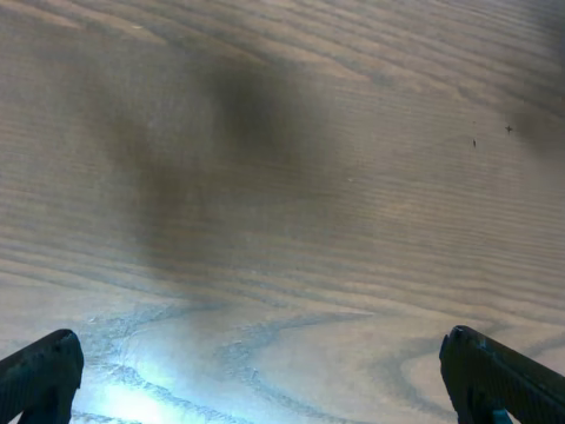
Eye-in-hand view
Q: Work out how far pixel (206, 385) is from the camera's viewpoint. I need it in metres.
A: Looking through the camera, pixel (206, 385) is about 0.245 m away.
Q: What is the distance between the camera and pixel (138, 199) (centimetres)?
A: The camera sees pixel (138, 199) at a depth of 25.4 cm.
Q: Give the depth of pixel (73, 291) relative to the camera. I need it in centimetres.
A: Relative to the camera, pixel (73, 291) sits at a depth of 23.6 cm.
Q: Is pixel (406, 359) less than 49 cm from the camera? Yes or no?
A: yes
